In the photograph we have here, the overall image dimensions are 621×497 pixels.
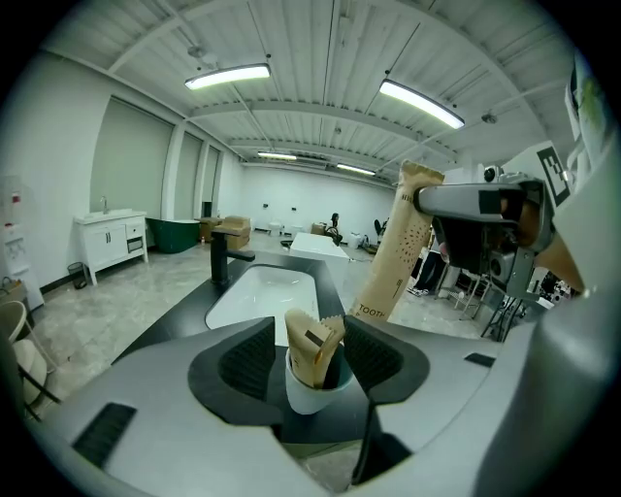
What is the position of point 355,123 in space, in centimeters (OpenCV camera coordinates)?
(86.6, -238.4, 225.9)

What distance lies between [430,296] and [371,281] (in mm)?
3522

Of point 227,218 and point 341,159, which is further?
point 341,159

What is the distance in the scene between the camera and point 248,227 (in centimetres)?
391.3

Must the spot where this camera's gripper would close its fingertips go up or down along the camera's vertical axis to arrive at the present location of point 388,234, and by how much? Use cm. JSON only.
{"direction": "up", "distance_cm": 6.6}

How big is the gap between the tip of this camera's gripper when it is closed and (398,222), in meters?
0.109

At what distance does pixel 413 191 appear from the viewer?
0.116 meters

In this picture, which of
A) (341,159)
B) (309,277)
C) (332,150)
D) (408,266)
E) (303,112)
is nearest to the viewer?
(408,266)

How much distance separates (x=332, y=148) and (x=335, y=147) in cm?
9.9

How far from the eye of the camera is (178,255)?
234.4cm

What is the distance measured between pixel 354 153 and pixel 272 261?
181.63 inches

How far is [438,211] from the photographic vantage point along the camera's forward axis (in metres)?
0.101

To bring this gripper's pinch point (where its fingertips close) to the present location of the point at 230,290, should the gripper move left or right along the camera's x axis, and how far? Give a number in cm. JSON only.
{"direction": "left", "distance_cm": 28.5}

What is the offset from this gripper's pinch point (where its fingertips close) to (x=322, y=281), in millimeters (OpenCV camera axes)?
(47, 104, 542)

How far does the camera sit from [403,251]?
127mm

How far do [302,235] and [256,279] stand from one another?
7.644ft

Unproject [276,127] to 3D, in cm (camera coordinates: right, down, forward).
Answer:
(-89.5, -311.3, 312.7)

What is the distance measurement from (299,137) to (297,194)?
211.7cm

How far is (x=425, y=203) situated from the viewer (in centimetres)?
10.8

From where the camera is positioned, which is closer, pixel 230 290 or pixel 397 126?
pixel 230 290

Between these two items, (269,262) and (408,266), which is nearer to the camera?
(408,266)

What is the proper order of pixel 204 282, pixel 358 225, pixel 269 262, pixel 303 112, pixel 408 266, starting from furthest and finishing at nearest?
1. pixel 358 225
2. pixel 303 112
3. pixel 269 262
4. pixel 204 282
5. pixel 408 266

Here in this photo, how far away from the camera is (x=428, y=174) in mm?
111

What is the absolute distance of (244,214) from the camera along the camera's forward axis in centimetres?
556.0

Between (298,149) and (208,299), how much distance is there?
478.5 cm

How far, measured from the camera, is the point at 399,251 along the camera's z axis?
0.128 metres

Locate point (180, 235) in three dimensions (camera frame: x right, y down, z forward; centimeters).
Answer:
(-268.7, -24.9, 245.2)
